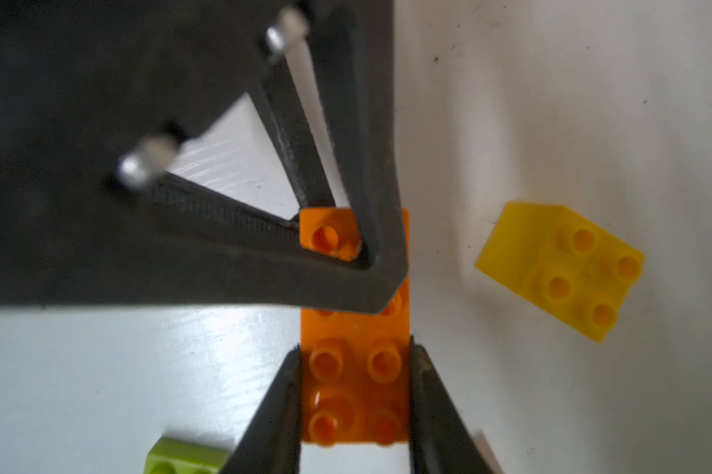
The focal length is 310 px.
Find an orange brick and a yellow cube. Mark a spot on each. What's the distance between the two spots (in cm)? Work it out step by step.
Orange brick: pixel (356, 348), depth ≈ 8.8 cm
Yellow cube: pixel (550, 255), depth ≈ 10.3 cm
Difference in the image plane ≈ 6.8 cm
Depth difference = 10.3 - 8.8 = 1.5 cm
Straight-line distance = √(difference in the image plane² + depth difference²) = √(6.8² + 1.5²) = 7.0 cm
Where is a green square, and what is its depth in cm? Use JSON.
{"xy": [173, 457], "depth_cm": 13.2}
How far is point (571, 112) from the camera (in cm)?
14.4
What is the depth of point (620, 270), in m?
0.10
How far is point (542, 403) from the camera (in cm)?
14.5
